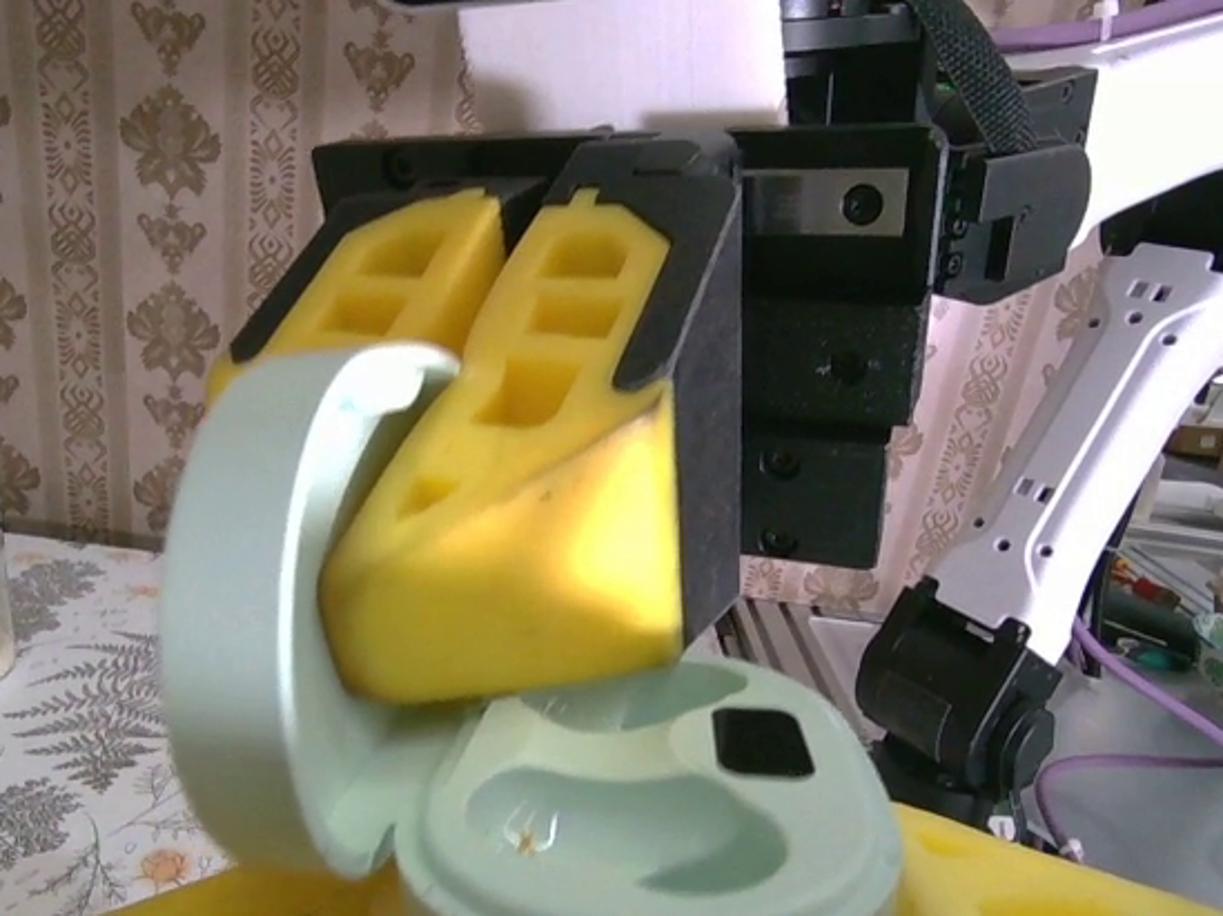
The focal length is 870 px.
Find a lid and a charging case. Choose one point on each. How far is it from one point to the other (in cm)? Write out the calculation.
Lid: at (288, 787), depth ~ 6.3 cm
Charging case: at (649, 861), depth ~ 6.6 cm
Offset in the image plane ~ 2.7 cm
Depth offset = 6.6 - 6.3 = 0.3 cm
Total distance = sqrt(offset in the image plane**2 + depth offset**2) = sqrt(2.7**2 + 0.3**2) = 2.7 cm
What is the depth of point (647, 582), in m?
0.087
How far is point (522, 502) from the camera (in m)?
0.077
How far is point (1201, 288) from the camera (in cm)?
37.9
